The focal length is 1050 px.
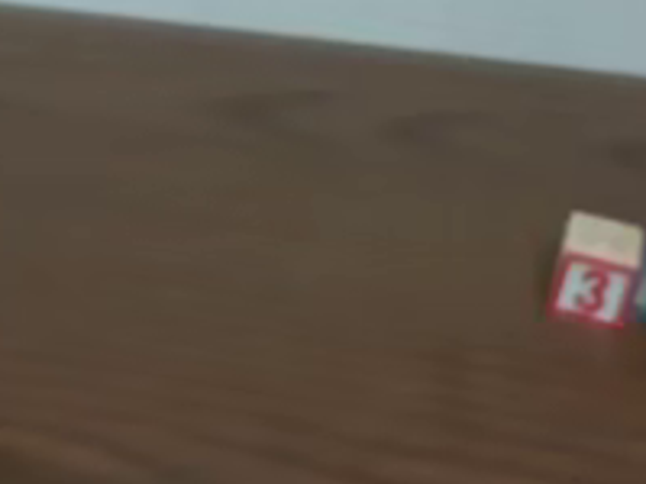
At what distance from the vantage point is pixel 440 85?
1.899ft

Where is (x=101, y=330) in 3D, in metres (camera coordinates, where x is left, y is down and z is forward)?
(0.079, 0.031, 0.378)

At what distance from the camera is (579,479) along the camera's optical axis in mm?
344

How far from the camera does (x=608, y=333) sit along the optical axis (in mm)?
409

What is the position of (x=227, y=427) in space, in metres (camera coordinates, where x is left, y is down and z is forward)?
(0.031, 0.060, 0.345)

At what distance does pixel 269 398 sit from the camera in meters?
0.359

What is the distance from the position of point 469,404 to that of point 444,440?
0.067ft

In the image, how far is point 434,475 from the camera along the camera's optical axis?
338 millimetres

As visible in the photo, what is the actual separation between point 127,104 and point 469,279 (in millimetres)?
198

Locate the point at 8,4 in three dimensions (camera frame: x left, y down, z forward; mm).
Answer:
(183, -138, 601)

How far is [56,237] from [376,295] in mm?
130

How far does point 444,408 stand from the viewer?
364mm

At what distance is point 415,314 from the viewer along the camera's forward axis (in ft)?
1.329

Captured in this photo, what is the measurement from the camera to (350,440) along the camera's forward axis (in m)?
0.348

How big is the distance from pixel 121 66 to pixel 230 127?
0.086 metres

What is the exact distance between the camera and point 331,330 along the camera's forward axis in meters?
0.392

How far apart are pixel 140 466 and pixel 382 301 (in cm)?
12.3
